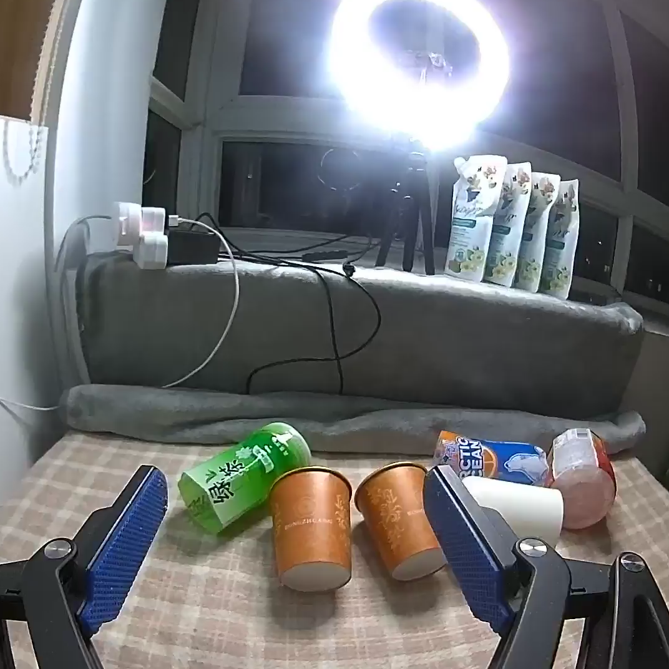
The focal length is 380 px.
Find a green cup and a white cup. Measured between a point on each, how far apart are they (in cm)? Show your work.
Green cup: at (241, 480), depth ≈ 30.3 cm
White cup: at (515, 505), depth ≈ 25.7 cm
Difference in the image plane ≈ 22.2 cm
Depth difference = 30.3 - 25.7 = 4.6 cm
Distance = √(difference in the image plane² + depth difference²) = √(22.2² + 4.6²) = 22.7 cm
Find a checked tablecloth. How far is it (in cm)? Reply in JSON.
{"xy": [303, 651], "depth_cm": 20.5}
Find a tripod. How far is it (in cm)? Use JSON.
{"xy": [413, 201], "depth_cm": 44.8}
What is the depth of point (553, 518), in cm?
23.9
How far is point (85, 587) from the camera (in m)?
0.06
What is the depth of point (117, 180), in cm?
55.0
